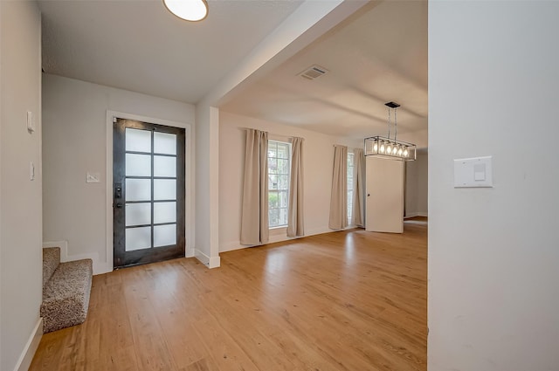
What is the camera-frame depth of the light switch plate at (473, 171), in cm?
78.0
